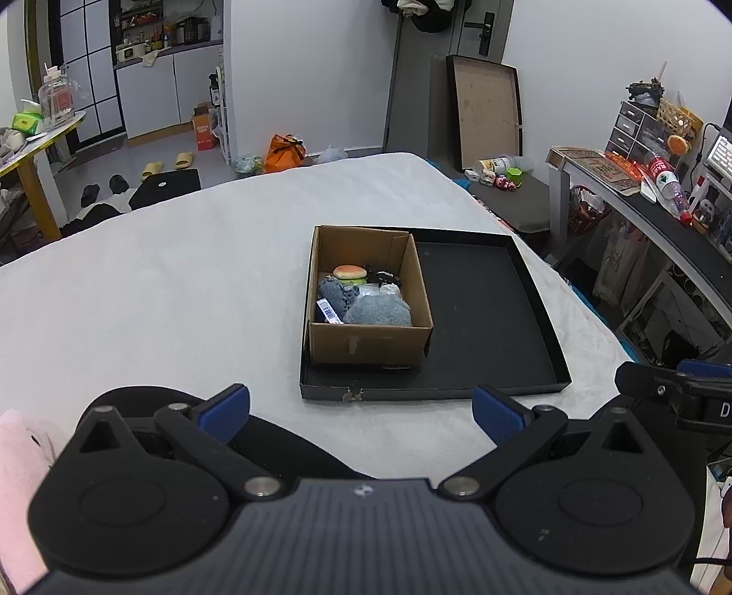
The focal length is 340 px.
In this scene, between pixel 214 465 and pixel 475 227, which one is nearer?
pixel 214 465

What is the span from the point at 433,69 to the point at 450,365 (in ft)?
2.905

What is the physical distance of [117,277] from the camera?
1.742 ft

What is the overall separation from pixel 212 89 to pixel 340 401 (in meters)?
1.840

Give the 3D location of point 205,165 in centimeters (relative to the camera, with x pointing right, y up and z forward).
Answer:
(-92.6, 82.0, 174.2)

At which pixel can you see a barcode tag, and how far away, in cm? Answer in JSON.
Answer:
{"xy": [330, 312], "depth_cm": 43.1}

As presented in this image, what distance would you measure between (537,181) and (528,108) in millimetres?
282

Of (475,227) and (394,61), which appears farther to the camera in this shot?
(394,61)

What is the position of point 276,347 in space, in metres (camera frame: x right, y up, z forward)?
(-0.120, -0.061, 0.467)

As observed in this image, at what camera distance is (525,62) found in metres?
0.878

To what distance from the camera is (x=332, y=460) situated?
347mm

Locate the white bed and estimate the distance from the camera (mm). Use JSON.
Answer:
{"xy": [183, 284], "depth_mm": 533}

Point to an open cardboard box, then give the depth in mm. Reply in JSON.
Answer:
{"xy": [369, 341], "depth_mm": 393}

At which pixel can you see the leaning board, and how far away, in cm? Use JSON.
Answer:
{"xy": [490, 115], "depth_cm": 97.9}

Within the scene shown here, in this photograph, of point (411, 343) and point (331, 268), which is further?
point (331, 268)

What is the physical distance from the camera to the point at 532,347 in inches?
19.58

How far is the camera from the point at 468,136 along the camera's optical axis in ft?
3.129

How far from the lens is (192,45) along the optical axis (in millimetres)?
1727

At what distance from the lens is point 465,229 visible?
696mm

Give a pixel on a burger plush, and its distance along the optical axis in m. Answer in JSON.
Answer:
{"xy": [350, 273], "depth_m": 0.502}

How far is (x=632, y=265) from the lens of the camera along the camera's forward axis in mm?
693

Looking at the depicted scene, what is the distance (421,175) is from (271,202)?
1.313ft
